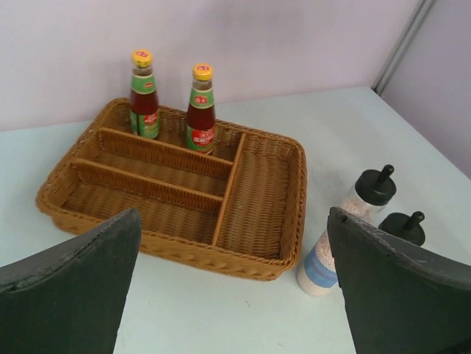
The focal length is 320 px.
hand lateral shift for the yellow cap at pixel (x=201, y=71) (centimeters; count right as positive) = -5
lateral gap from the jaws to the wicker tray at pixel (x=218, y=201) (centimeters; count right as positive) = -3
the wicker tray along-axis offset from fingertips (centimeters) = 22
